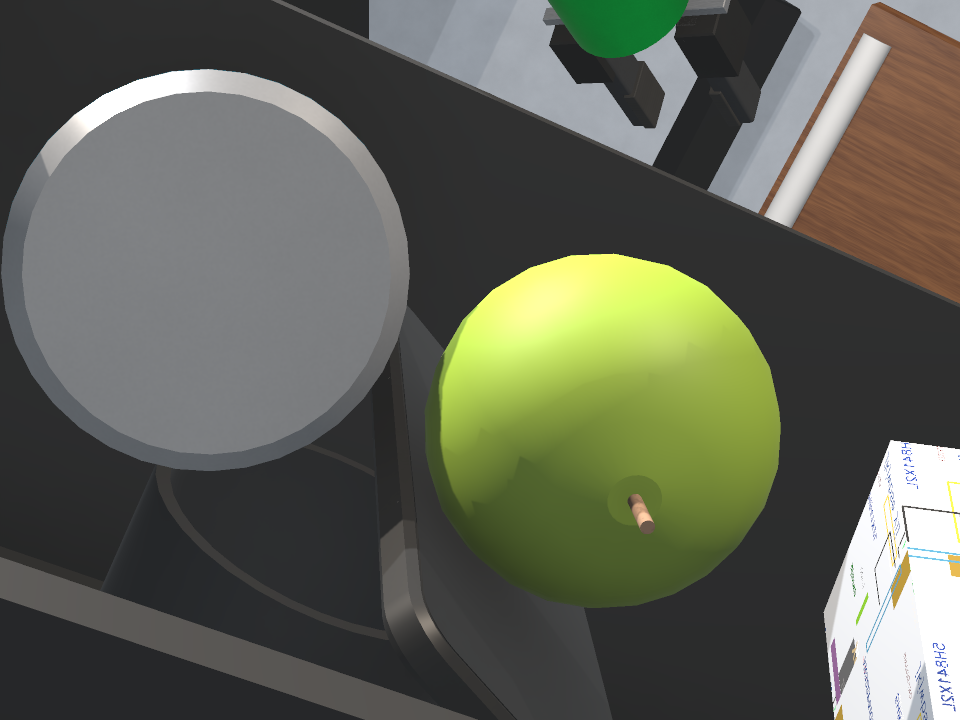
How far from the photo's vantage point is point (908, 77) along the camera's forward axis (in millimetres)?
1472

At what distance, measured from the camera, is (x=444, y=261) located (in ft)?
1.411

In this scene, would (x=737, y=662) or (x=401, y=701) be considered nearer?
(x=401, y=701)

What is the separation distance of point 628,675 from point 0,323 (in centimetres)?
20.6

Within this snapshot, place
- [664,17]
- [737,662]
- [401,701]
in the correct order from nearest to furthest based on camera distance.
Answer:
[401,701] < [737,662] < [664,17]

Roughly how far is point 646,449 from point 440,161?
16.3 cm

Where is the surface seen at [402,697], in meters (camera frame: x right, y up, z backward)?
(-0.007, -0.028, -0.138)

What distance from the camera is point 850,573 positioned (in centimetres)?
39.9

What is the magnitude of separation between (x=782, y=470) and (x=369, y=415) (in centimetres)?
11.8

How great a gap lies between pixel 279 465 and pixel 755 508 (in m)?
0.116

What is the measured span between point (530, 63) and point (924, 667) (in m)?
2.564

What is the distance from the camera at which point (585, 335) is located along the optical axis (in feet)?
0.914

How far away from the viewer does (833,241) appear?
1519mm

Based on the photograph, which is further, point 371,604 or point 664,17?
point 664,17

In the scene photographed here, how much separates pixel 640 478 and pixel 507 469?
2.3 cm

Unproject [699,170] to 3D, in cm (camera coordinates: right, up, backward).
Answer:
(34.5, 29.8, -257.9)

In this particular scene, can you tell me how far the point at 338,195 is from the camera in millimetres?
299

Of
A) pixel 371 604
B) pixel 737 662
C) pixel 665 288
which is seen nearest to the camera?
pixel 665 288

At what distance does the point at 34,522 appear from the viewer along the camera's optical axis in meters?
0.447

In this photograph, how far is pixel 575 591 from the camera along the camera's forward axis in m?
0.290

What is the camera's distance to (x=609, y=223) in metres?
0.431

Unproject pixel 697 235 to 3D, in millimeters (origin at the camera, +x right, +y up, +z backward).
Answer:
(58, 33, -435)
